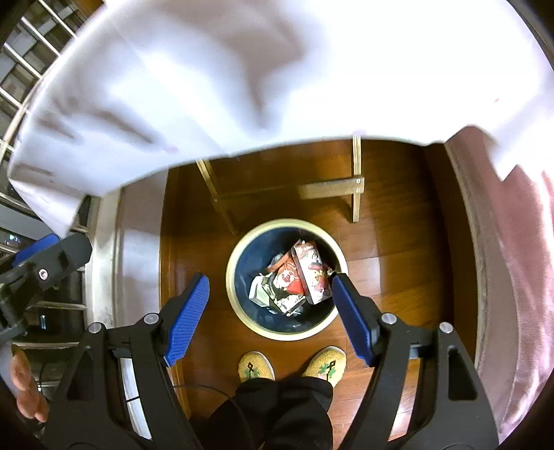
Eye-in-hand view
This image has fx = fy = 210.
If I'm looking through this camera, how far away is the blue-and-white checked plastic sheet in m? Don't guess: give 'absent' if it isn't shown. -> absent
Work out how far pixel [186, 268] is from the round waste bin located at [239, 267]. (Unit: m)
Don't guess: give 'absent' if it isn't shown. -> approx. 0.403 m
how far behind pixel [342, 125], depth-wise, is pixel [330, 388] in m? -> approx. 0.329 m
